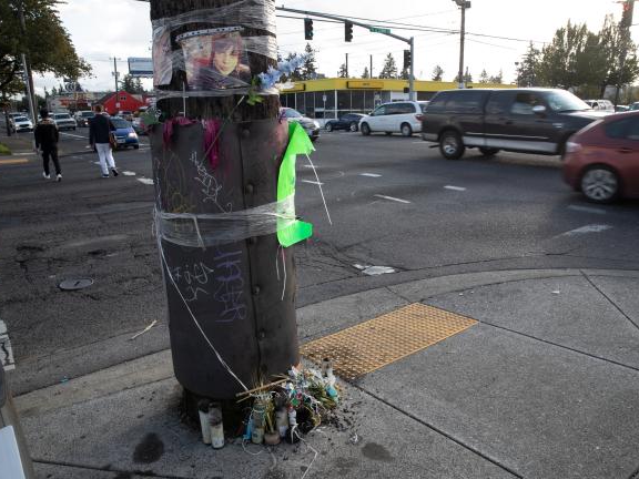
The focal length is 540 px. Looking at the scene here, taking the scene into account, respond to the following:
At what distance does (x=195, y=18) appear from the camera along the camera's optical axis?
2.39 meters

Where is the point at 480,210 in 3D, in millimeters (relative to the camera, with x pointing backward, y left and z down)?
(-8710, -2638, -481)

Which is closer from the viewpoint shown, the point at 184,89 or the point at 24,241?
the point at 184,89

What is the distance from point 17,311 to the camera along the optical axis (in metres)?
5.11

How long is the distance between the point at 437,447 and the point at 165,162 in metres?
1.99

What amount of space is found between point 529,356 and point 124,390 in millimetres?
2705

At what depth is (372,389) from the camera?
3.32 metres

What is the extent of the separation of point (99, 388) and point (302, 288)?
2.32 meters

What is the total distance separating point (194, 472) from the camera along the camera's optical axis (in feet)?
8.47

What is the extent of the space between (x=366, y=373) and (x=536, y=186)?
27.3 feet

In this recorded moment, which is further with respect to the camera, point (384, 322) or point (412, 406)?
point (384, 322)

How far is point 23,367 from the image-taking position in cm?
403

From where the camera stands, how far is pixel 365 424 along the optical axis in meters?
2.96

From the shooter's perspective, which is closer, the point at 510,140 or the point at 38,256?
the point at 38,256

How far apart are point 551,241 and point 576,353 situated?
339 centimetres

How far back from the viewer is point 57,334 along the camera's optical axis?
15.1 feet

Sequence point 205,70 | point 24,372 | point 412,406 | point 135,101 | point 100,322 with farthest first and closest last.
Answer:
point 135,101
point 100,322
point 24,372
point 412,406
point 205,70

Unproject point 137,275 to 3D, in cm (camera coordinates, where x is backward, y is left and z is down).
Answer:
(-600, 204, 40)

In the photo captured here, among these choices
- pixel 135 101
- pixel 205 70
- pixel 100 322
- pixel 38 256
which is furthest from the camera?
pixel 135 101

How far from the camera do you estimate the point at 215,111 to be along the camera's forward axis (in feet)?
8.16

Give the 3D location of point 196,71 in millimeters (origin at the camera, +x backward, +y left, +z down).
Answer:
(-2439, 557, -764)

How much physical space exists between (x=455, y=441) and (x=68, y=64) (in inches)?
1552

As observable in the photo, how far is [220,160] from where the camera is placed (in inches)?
98.7
